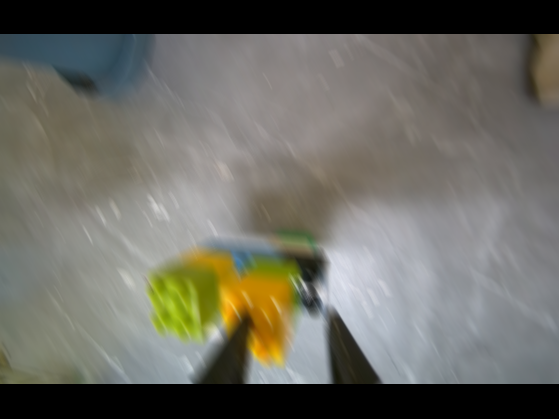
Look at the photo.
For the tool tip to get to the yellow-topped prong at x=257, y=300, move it 0.6 inches to the left, 0.5 inches up and 0.0 inches forward.
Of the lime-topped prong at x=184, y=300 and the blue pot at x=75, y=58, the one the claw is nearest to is the lime-topped prong.
